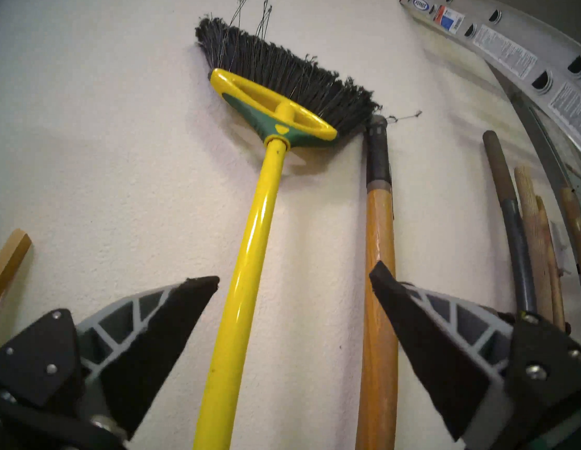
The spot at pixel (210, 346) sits 0.26 meters from the camera.
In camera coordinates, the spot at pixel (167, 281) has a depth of 0.27 meters.
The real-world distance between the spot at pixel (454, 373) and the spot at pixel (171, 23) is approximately 0.72 meters.
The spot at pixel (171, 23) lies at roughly 0.48 meters from the camera.
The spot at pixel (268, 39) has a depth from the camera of 0.53 meters.
